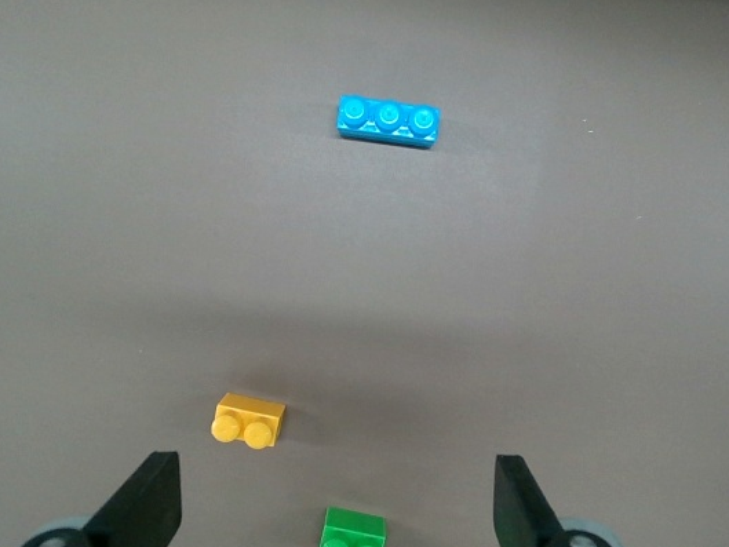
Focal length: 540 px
How far back from the lens is the point at x=463, y=51 in m? 0.531m.
Give an estimate of the distance between the point at x=334, y=422 and the point at x=135, y=212. Use m. 0.298m.
Tell me the distance from the camera to the point at x=157, y=360. Use m. 0.559m.
